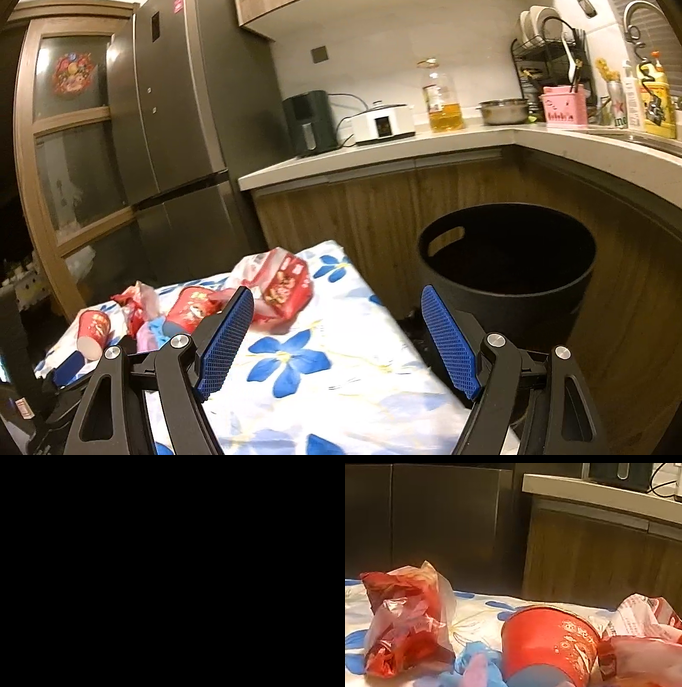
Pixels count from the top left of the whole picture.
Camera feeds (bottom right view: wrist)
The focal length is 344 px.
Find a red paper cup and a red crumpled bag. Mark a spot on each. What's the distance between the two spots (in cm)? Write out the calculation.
Red paper cup: at (553, 646), depth: about 23.5 cm
Red crumpled bag: at (409, 624), depth: about 24.4 cm
Difference across the image: about 10.4 cm
Depth difference = 24.4 - 23.5 = 0.9 cm
Total distance = sqrt(difference across the image^2 + depth difference^2) = sqrt(10.4^2 + 0.9^2) = 10.4 cm
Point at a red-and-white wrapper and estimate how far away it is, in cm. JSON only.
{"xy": [654, 657], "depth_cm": 23.8}
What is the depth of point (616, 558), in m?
0.824
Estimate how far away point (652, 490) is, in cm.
109.6
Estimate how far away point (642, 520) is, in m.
0.760
